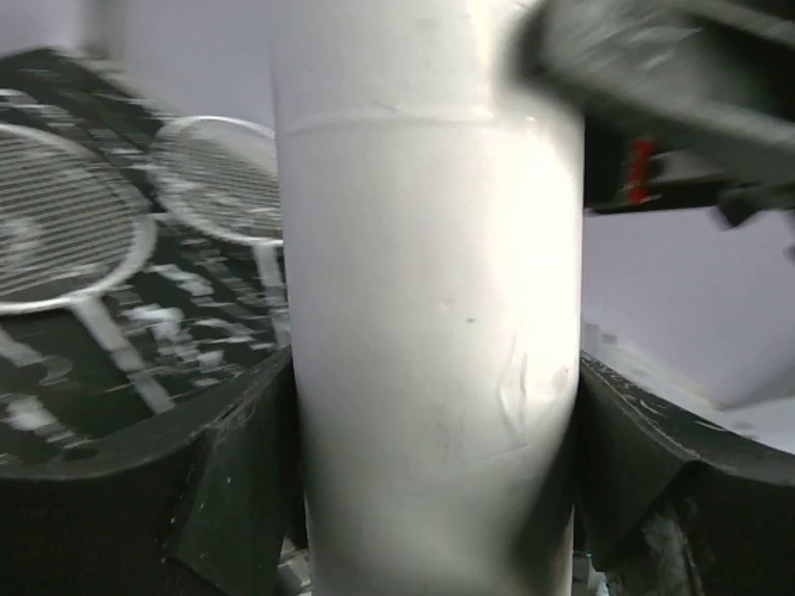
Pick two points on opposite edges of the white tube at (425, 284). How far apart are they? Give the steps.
True size ≈ 5.8 cm
Endpoints: (289, 284), (578, 284)
Size in the image = 578 - 289 = 289 px
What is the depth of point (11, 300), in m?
0.447
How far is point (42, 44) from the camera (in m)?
0.665
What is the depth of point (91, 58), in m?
0.711
